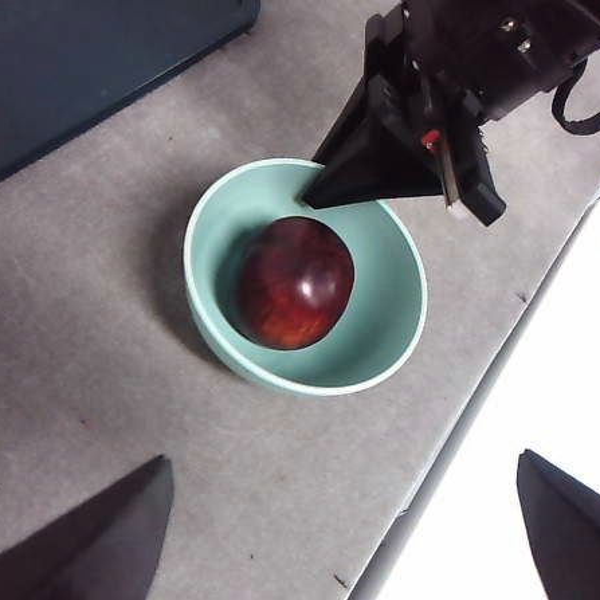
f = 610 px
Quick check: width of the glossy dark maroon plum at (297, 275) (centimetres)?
5.4
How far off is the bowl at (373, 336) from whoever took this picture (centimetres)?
31.1
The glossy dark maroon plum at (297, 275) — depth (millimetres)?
282
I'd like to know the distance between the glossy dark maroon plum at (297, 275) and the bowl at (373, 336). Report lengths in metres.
0.055
